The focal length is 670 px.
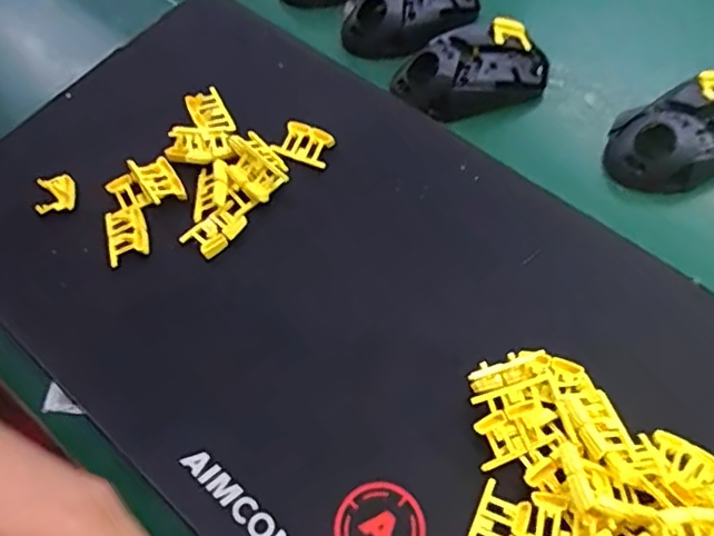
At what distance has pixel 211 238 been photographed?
0.445m

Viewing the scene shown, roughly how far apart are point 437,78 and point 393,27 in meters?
0.072

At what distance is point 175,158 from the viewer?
1.585 ft

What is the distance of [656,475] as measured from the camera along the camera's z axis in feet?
1.119

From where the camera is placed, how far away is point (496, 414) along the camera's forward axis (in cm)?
36.6

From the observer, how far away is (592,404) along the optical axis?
36.9 centimetres

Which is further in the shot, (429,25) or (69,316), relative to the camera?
(429,25)

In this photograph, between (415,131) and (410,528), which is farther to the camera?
(415,131)

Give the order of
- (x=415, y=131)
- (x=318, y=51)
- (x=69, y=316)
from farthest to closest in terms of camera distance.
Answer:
(x=318, y=51) → (x=415, y=131) → (x=69, y=316)

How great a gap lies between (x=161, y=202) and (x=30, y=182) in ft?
0.320

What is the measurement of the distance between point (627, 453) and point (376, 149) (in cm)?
26.0

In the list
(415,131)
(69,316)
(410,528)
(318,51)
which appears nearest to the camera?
(410,528)

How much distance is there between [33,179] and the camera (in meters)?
0.479

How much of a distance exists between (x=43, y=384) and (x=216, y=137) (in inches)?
8.02

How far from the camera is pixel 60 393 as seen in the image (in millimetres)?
411

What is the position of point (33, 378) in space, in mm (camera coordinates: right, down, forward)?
(-199, 68, 410)

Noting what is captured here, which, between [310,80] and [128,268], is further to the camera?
[310,80]

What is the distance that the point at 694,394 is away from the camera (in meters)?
0.406

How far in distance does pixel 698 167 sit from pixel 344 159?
0.787 ft

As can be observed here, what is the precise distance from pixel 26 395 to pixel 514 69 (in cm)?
39.8

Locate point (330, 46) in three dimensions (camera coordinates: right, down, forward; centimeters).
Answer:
(-2.2, -18.3, 55.2)

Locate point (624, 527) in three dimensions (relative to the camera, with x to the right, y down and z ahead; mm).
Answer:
(137, 133, 342)

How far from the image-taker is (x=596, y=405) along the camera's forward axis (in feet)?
1.209
